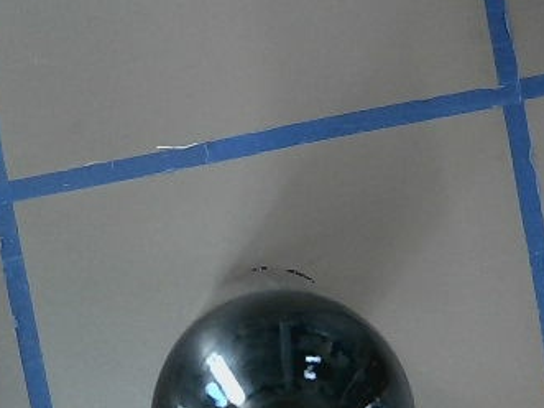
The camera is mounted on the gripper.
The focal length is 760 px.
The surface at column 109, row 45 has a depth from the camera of 35 cm.
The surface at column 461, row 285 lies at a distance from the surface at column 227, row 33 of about 16 cm.
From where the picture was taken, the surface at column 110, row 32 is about 35 cm away.
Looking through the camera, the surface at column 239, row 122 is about 35 cm away.
